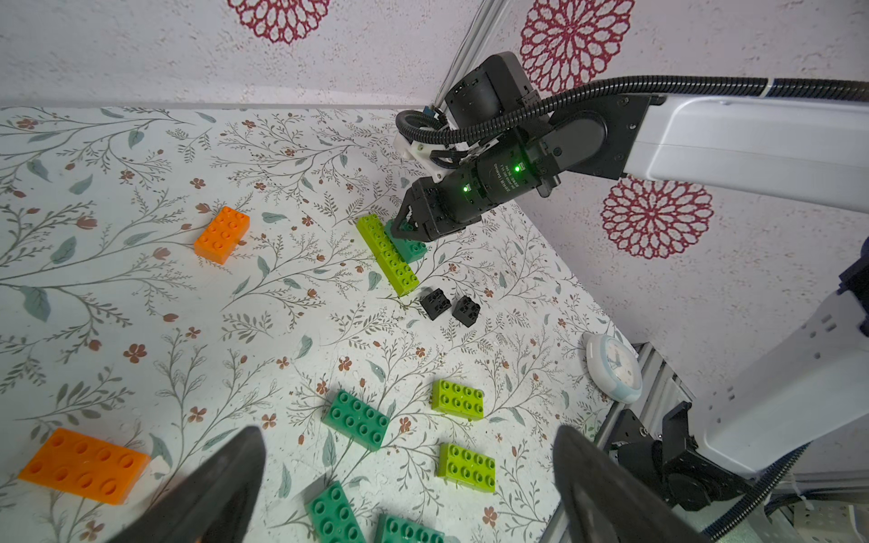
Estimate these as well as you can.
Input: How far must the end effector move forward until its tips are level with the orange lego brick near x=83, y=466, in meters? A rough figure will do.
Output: 0.07 m
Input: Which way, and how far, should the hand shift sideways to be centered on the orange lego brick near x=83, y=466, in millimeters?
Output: Left: 242 mm
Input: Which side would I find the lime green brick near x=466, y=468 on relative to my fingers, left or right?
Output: Right
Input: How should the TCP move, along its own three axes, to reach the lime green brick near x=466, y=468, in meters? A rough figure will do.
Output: Right: 0.06 m, down: 0.25 m and forward: 0.14 m
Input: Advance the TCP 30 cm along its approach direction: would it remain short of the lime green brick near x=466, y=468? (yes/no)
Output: No
